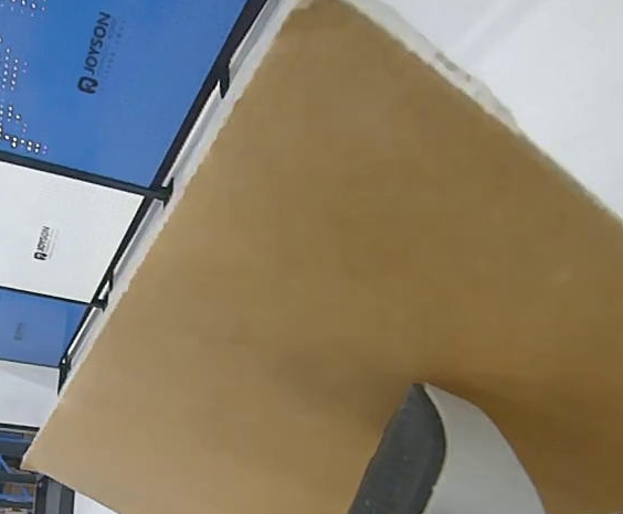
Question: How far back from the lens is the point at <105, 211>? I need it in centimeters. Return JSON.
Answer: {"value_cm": 313.5}

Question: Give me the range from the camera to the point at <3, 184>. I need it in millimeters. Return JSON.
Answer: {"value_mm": 2772}

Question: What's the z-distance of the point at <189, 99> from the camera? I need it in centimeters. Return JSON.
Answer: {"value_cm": 262.7}

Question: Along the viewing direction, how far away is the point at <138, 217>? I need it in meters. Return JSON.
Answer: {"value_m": 3.227}

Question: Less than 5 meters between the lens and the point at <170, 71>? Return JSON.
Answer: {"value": true}

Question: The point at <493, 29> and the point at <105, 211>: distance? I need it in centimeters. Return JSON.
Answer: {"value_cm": 237.8}

